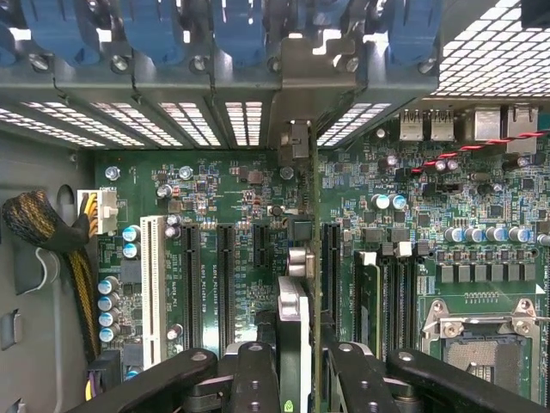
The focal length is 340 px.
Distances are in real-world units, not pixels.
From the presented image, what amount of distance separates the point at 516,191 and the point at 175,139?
20.3 centimetres

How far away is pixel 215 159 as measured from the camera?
19.7cm

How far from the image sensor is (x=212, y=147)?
188 mm

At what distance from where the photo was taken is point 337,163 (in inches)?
7.90

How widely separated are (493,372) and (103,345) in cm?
23.6

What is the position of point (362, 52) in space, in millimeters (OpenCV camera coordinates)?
(24, -42, 90)

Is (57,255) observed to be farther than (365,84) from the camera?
Yes

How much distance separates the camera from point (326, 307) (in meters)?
0.20

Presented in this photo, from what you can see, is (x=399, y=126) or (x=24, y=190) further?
(x=399, y=126)

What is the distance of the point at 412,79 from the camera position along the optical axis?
3.63 inches

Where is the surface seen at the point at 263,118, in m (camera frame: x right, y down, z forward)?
(-0.004, -0.034, 0.125)

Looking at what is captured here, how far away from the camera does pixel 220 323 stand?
198 mm

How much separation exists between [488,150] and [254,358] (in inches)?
6.78

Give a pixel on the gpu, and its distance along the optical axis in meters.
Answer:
[292, 331], 0.119 meters

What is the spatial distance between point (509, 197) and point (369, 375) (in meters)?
0.18

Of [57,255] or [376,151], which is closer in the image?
[57,255]

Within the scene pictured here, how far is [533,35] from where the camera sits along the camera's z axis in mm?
105

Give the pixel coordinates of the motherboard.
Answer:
(482, 250)

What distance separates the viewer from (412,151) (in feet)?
0.66
